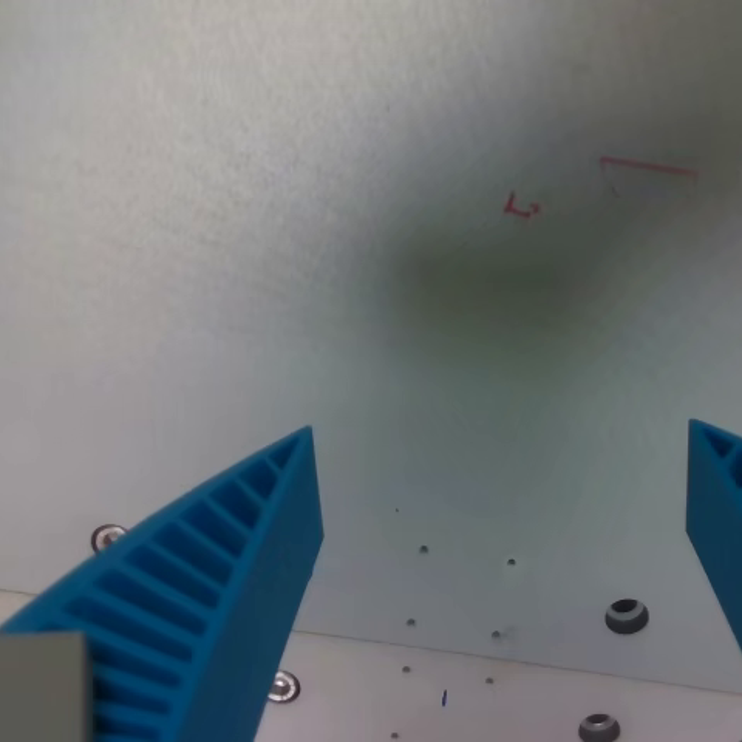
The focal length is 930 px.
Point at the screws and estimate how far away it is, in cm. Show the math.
Pixel: (626, 617)
Edge pixels: (605, 616), (648, 616)
Apparent size = 648 - 605 = 43 px
Real size ≈ 1.7 cm
Depth = focal length · real size / apparent size = 930 · 1.7 / 43 = 36.8 cm
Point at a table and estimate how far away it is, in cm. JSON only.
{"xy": [226, 232], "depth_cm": 30.4}
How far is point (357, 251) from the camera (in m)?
0.307
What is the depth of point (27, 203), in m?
0.299
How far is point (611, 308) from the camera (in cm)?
31.7
